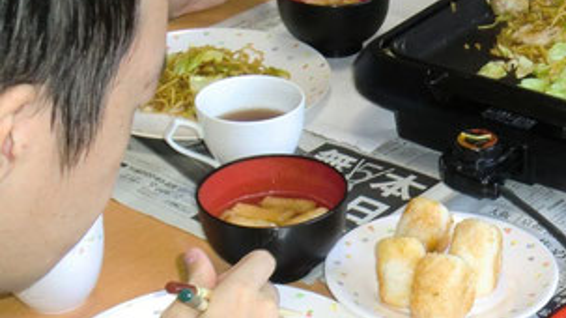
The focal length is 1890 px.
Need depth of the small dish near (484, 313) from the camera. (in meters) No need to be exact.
1.35 m

